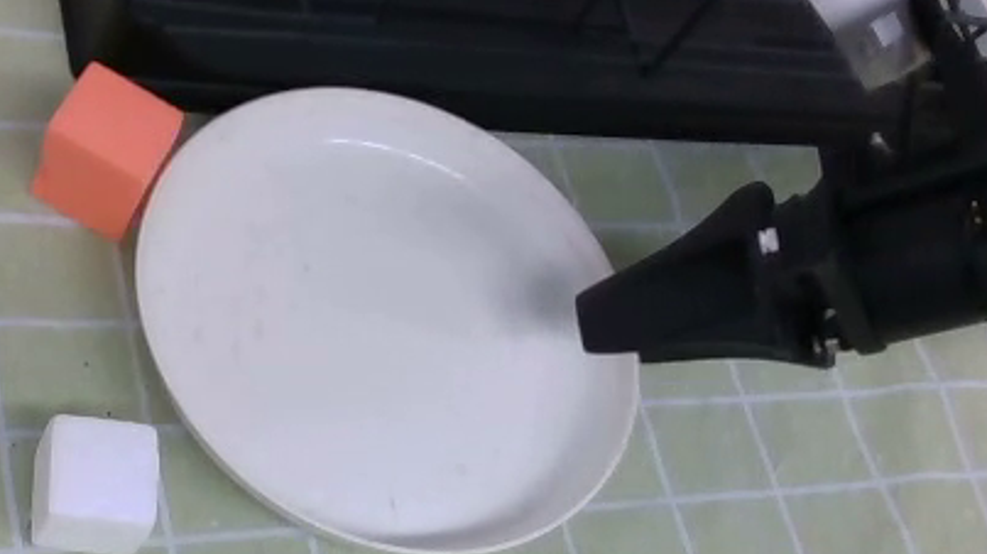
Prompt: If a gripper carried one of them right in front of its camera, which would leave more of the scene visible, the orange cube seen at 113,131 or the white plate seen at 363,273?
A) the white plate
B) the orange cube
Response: B)

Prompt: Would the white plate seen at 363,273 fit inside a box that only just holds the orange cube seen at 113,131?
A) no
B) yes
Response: A)

